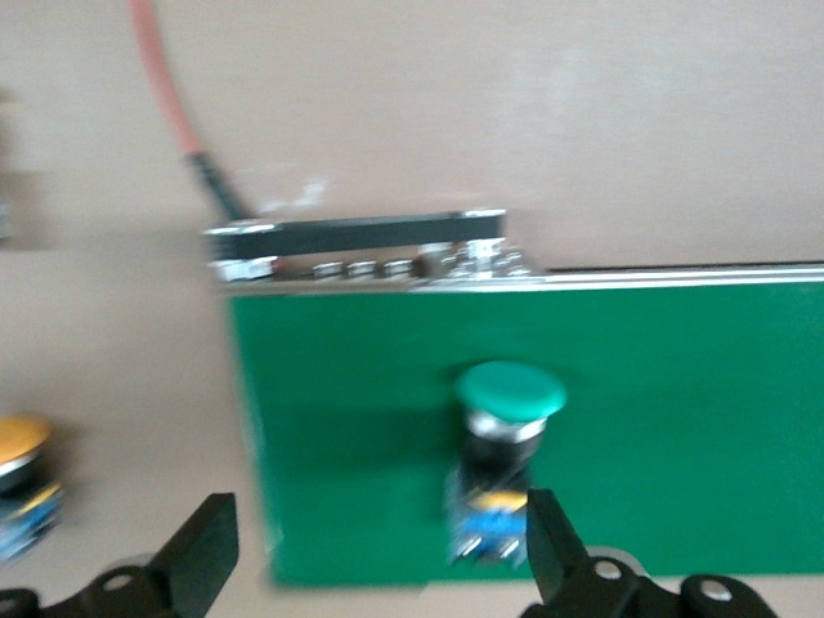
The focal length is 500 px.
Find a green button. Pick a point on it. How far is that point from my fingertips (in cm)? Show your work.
Where the fingertips would meet: pixel (384, 503), depth ≈ 16.4 cm
Green button: pixel (516, 392), depth ≈ 19.9 cm
Ahead = object depth − fingertip depth = 19.9 − 16.4 = 3.5 cm
Right of the fingertips ≈ 5.1 cm
Down from the fingertips ≈ -3.1 cm
Straight-line distance = √(ahead² + right² + down²) = √(3.5² + 5.1² + (-3.1)²) = 6.9 cm
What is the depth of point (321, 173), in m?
0.251
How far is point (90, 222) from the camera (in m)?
0.258
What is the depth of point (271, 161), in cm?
24.9
